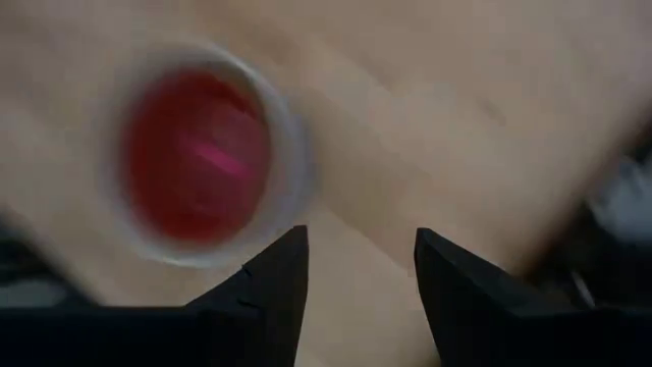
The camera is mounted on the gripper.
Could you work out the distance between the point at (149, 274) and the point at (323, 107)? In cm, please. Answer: 28.0
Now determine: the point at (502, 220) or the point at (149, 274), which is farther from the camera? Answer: point at (149, 274)
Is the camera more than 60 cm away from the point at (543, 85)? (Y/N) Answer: N
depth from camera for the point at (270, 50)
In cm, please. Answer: 35.6
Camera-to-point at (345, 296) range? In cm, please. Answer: 35.1
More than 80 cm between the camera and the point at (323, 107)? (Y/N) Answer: N
